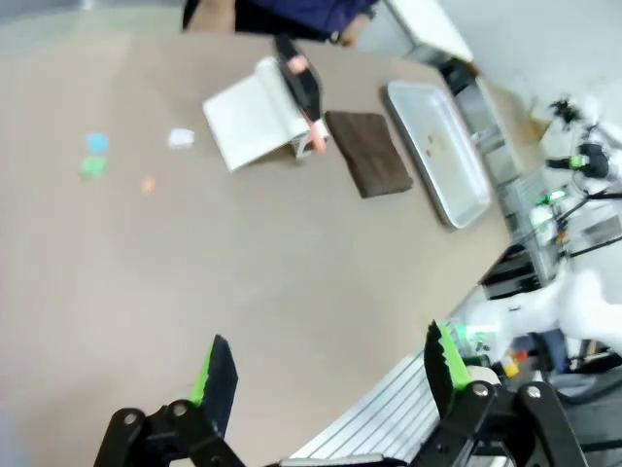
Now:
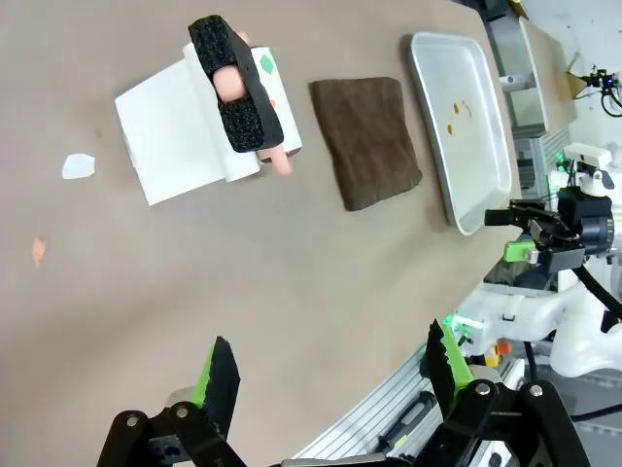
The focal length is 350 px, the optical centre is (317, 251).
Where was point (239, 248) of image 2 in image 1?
[290, 210]
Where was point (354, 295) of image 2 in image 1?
[378, 262]
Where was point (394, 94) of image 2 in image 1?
[381, 125]
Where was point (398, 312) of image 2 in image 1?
[416, 286]
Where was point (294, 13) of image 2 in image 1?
hidden
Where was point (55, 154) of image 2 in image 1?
[163, 129]
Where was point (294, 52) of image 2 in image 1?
hidden
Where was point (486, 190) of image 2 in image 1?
[468, 202]
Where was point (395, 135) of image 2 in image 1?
[387, 150]
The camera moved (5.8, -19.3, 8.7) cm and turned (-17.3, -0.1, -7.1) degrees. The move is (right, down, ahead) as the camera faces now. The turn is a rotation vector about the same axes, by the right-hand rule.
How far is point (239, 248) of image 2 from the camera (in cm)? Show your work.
In image 1: (290, 210)
Lens distortion: small
Without the rotation = (290, 210) rotated by (17.3, 0.1, 7.1) degrees = (301, 92)
Shift in y = 92 - 248 = -156 px
Pixels from centre = 92 - 251 = -159 px
Depth = (focal length · move down - pixels from centre · move ahead) / shift = (350 · (-19.3) - (-159) · 8.7) / (-156) = (-6755 - (-1383.3)) / (-156) = -5371.7 / (-156) = 34.4 cm
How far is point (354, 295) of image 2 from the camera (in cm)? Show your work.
In image 1: (378, 262)
Lens distortion: small
Without the rotation = (378, 262) rotated by (17.3, 0.1, 7.1) degrees = (386, 162)
Shift in y = 162 - 295 = -133 px
Pixels from centre = 162 - 251 = -89 px
Depth = (focal length · move down - pixels from centre · move ahead) / shift = (350 · (-19.3) - (-89) · 8.7) / (-133) = (-6755 - (-774.3)) / (-133) = -5980.7 / (-133) = 45.0 cm
